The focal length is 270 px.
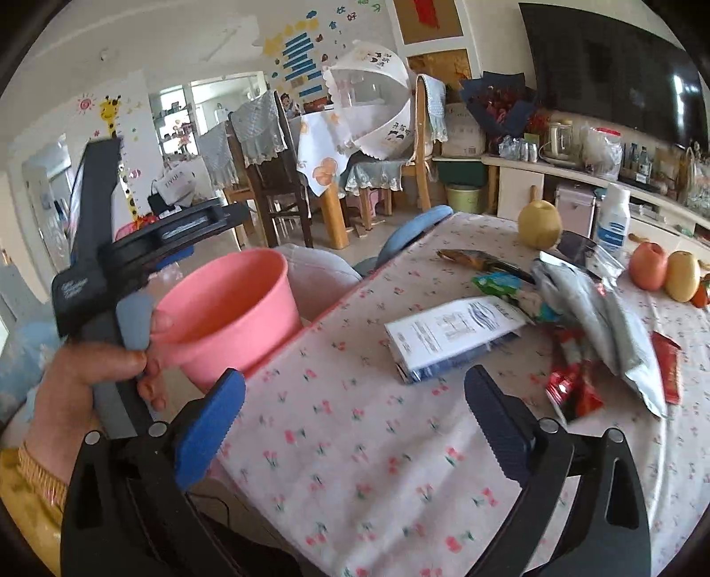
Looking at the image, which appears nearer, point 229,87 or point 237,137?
point 237,137

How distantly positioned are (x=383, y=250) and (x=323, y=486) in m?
0.371

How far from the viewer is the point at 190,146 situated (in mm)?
3039

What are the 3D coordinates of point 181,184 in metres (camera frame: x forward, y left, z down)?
(2.453, 1.994, -1.238)

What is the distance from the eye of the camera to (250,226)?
213.5 cm

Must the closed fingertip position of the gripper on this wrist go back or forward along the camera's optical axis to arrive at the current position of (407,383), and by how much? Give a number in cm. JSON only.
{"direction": "forward", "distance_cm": 9.6}

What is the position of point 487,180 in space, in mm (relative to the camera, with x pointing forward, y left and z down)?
(1295, -722, -627)

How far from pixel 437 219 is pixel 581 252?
0.977ft

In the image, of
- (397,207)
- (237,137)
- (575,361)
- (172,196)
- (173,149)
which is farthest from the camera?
(173,149)

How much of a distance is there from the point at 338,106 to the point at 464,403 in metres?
1.296

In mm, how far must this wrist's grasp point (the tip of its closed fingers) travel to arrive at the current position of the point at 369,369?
122

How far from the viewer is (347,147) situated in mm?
1189

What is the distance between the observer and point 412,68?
1292mm

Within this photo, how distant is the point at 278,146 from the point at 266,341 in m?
1.139

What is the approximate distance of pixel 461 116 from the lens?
123.1 cm

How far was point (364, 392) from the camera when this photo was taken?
22.5 centimetres

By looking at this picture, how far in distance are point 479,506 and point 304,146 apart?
137.7 centimetres

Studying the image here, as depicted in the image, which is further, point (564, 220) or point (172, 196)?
point (172, 196)

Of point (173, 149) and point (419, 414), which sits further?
point (173, 149)

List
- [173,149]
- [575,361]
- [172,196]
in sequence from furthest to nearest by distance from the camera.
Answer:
[173,149] > [172,196] > [575,361]

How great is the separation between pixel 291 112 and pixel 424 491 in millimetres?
2653

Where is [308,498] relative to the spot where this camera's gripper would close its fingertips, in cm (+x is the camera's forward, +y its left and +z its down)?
(2.2, 3.5, 10.8)

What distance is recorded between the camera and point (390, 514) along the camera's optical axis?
13.5cm

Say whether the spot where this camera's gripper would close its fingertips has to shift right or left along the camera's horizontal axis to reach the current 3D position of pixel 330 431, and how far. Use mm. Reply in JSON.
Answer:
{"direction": "left", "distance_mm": 22}

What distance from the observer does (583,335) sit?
194mm

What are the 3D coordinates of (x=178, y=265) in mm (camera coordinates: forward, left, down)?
(2048, 1590, -257)

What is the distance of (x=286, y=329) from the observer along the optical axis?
0.319 meters
